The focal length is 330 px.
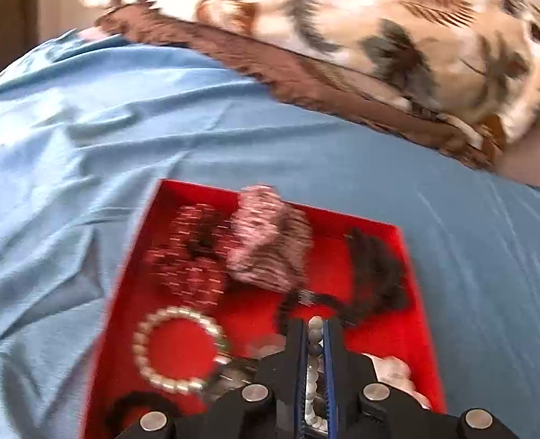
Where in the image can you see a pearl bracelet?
(174,354)

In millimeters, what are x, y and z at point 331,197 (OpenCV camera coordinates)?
(70, -25, 374)

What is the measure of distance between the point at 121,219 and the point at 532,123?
73.8cm

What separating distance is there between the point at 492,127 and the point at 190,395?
0.648 metres

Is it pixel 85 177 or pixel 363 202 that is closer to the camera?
pixel 85 177

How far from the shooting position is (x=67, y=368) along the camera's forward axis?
0.594 feet

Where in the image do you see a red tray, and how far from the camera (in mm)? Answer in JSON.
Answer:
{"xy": [136, 258], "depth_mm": 234}

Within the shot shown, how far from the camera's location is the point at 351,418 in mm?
66

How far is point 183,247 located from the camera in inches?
9.54

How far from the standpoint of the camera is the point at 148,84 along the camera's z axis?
455 millimetres

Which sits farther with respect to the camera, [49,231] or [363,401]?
[49,231]

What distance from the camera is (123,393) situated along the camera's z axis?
0.176 m

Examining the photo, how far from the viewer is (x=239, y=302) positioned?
251mm

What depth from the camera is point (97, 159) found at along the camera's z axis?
0.321m

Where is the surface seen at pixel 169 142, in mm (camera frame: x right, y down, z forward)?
(-120, -91, 369)

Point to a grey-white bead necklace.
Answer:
(314, 365)

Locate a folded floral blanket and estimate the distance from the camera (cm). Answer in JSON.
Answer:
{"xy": [345, 22], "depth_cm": 43.8}

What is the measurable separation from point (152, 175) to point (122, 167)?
39mm

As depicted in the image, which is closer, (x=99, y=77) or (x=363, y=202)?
(x=363, y=202)

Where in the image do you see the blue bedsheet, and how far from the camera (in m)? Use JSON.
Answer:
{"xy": [506, 269], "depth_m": 0.356}

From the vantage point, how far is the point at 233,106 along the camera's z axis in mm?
476

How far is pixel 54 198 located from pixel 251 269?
8.48 inches
